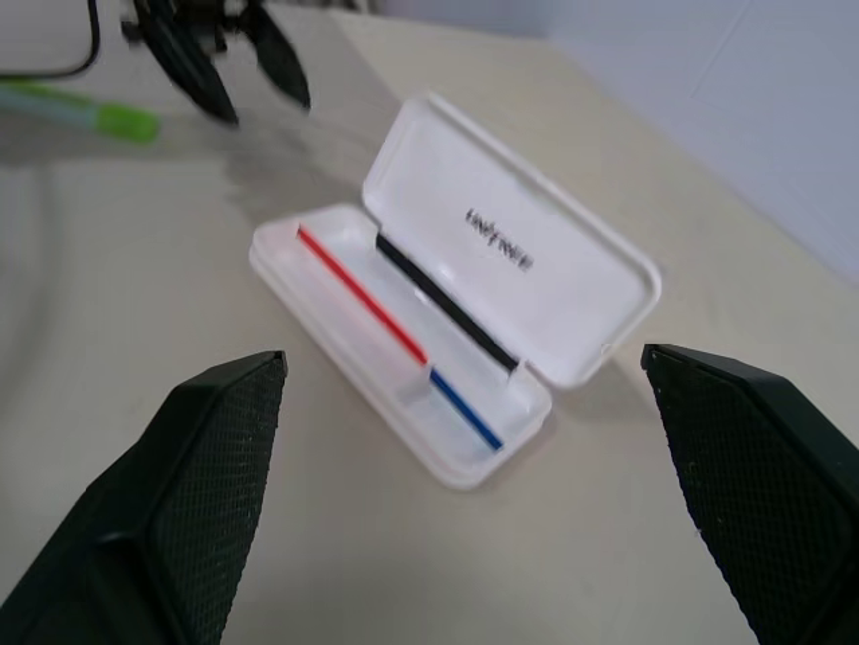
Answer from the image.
What would you say the width of the case is? (in cm) A rough figure will do. Leave out the unit. 16
How far away from the viewer does the case sit? (in cm) A rough figure will do. Leave out the unit. 31
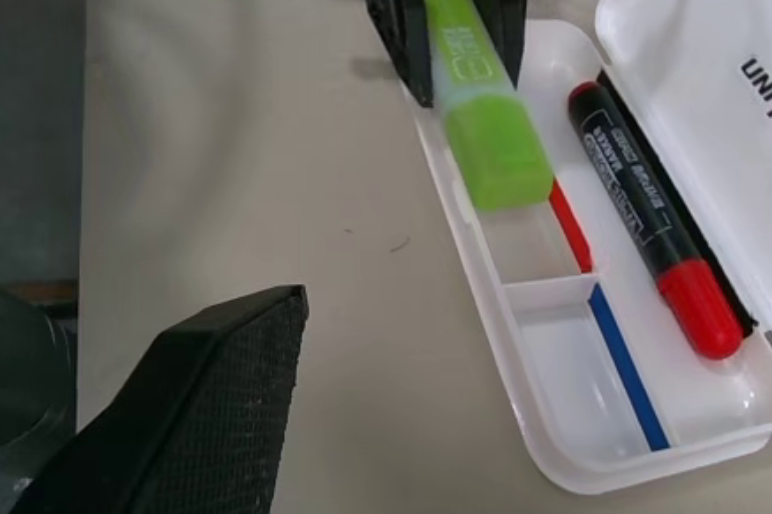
What would you say the width of the red marker at (x=686, y=281) is? (in cm) A rough figure will do. Leave out the unit. 2
How far away from the viewer does the green highlighter sit? (in cm) A rough figure will do. Leave out the unit. 22
